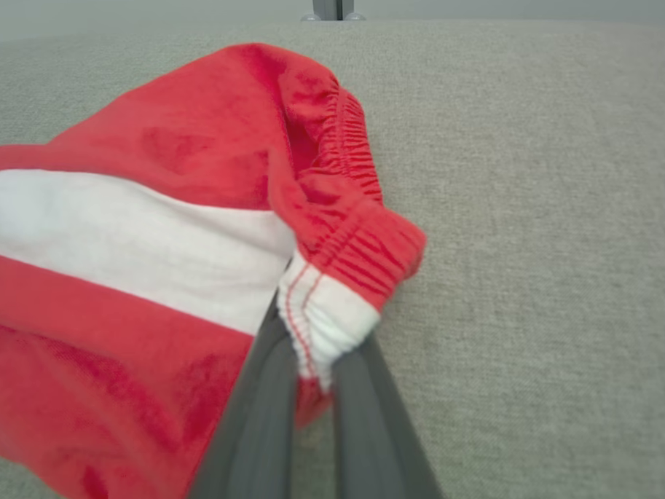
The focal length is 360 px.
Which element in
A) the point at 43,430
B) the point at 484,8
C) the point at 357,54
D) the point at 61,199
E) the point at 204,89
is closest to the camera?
the point at 43,430

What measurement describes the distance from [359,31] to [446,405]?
0.896 feet

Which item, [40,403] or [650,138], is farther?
[650,138]

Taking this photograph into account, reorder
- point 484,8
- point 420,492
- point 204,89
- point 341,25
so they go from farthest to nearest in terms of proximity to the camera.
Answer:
point 484,8 → point 341,25 → point 204,89 → point 420,492

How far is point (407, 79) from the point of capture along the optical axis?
224 millimetres

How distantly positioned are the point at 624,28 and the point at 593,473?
12.41 inches

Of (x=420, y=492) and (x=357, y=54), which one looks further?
(x=357, y=54)

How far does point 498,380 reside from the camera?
124 millimetres

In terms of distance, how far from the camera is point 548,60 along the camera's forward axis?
23.4cm

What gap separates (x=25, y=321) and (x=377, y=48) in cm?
25.9

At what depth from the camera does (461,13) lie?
1.709 feet

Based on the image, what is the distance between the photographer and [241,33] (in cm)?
28.6

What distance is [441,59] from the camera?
24.0 cm

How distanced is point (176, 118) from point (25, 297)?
0.102m

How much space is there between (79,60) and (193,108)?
0.635ft

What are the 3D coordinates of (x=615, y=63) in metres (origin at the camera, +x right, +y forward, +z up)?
(0.185, 0.230, 0.122)

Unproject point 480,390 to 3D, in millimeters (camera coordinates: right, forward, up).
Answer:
(50, 122, -48)

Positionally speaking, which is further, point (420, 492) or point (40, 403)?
point (40, 403)

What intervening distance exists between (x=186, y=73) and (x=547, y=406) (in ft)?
0.712

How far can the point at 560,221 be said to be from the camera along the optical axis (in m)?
0.157

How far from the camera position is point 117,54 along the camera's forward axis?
0.277 metres

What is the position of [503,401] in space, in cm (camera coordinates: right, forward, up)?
(5.7, 12.1, -5.1)

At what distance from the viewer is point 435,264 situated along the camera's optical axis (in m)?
0.148
